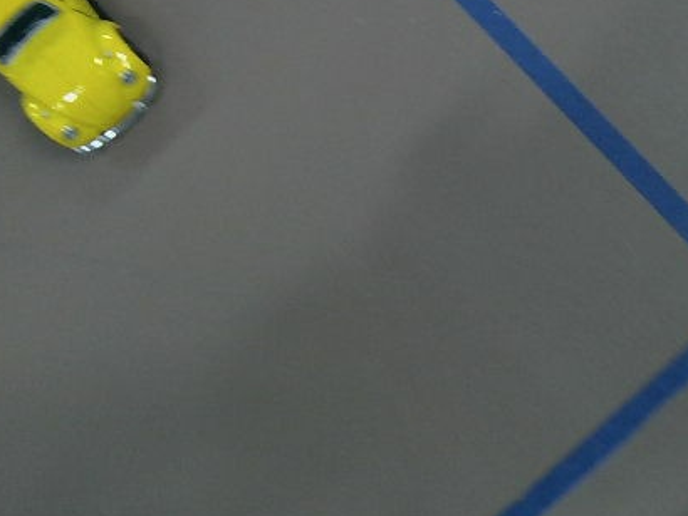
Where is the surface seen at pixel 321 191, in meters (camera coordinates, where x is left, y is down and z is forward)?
(0.009, -0.026, 0.298)

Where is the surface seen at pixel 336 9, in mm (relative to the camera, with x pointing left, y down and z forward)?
(3, -97, 298)

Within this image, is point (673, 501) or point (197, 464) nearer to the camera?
point (673, 501)

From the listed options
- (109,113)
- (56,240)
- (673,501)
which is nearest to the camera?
(673,501)

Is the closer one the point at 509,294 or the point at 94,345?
the point at 509,294

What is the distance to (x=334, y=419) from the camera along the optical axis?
29.6cm

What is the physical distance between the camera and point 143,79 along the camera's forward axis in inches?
11.63

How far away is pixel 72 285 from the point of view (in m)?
0.318

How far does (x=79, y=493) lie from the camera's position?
316 mm

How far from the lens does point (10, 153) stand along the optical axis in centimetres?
32.5

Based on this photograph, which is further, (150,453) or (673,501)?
(150,453)

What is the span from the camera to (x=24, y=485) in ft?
1.053

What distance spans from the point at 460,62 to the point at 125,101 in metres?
0.127

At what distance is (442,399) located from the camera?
0.287 meters

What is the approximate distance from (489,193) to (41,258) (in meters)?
0.180

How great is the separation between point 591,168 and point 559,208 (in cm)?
1.9

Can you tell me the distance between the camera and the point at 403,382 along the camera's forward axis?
0.291 meters

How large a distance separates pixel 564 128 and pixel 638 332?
0.260ft

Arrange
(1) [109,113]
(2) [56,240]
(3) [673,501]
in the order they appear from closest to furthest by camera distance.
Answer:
(3) [673,501] → (1) [109,113] → (2) [56,240]

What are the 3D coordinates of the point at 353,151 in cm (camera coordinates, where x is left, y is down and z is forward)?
(-0.4, -4.1, 29.6)

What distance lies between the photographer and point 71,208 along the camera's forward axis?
0.319 metres

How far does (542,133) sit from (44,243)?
0.201m

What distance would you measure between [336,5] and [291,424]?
162 millimetres
